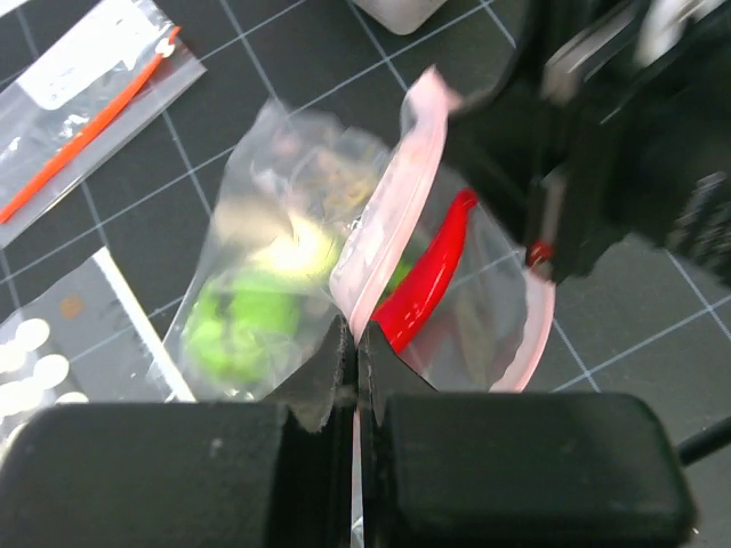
the spot at <88, 18>-the spot at <419, 437> closer to camera = the spot at <419, 437>
the spot at <13, 226> camera distance = 439 mm
the spot at <713, 220> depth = 104 mm
which nearer the spot at <347, 324> or the spot at <572, 75> = the spot at <572, 75>
the spot at <345, 391> camera depth = 89 mm
